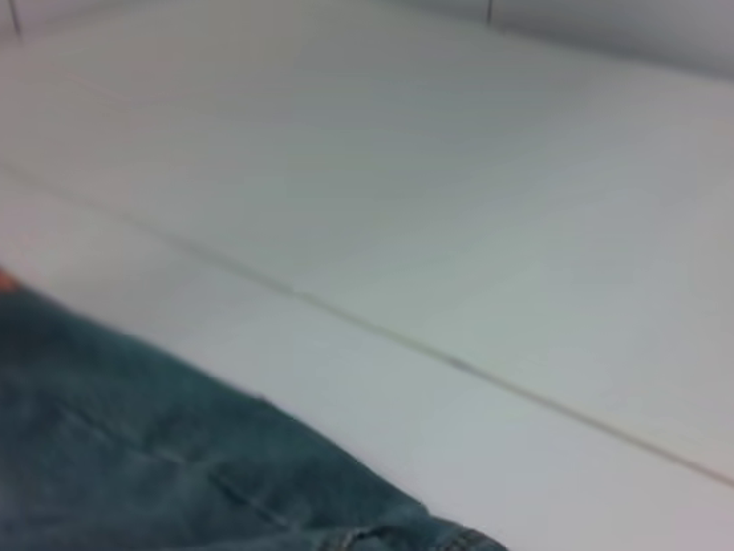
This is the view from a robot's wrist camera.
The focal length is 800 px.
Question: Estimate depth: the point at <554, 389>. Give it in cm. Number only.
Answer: 44.5

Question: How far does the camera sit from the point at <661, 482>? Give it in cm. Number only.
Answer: 39.0

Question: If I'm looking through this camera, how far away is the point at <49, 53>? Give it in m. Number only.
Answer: 0.907

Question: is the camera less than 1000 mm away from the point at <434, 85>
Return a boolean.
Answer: true

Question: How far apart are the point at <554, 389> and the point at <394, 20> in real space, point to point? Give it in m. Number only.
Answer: 0.689

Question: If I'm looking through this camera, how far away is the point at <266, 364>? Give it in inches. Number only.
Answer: 18.3

